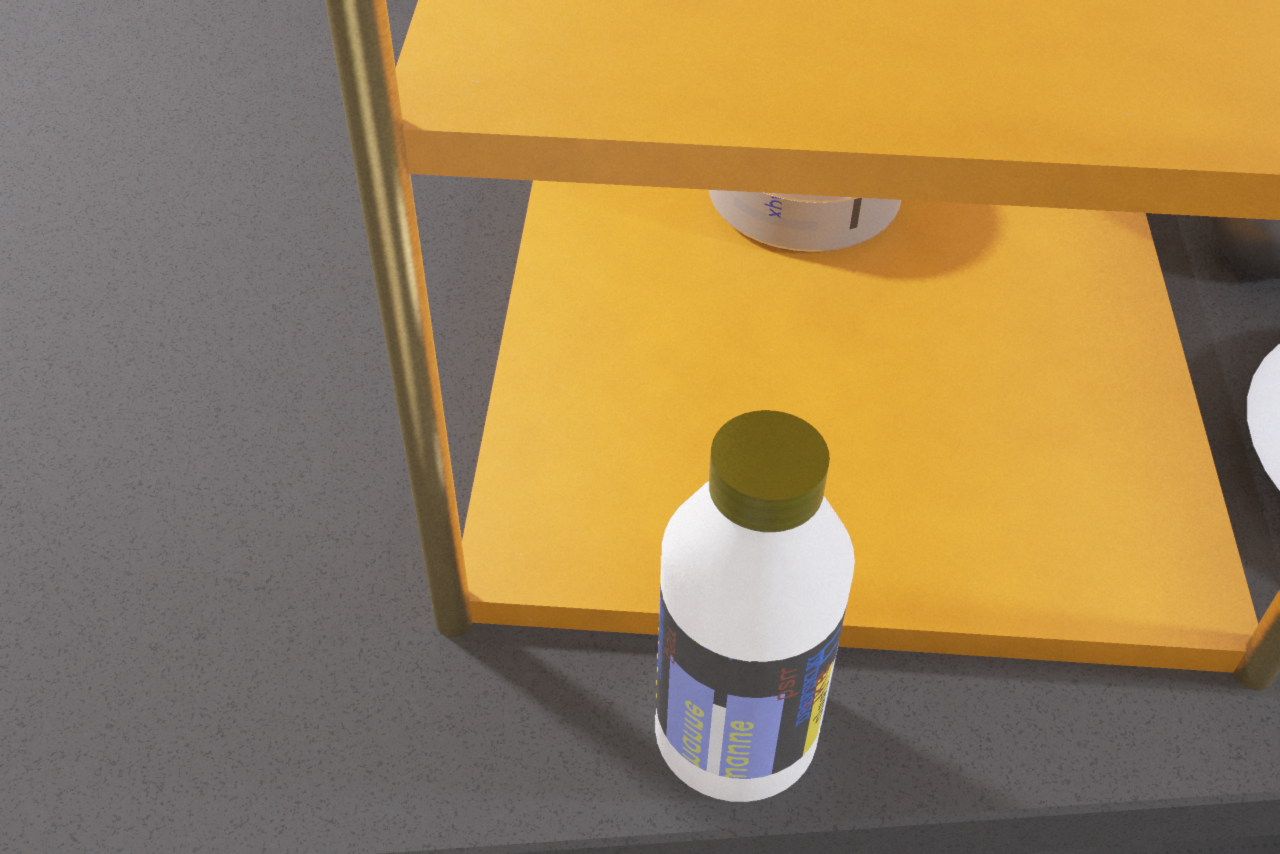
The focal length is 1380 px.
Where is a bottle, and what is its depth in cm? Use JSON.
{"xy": [751, 611], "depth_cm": 35.8}
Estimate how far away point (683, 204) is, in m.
0.61
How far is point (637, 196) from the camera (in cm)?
60.9
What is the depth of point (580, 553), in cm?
47.8
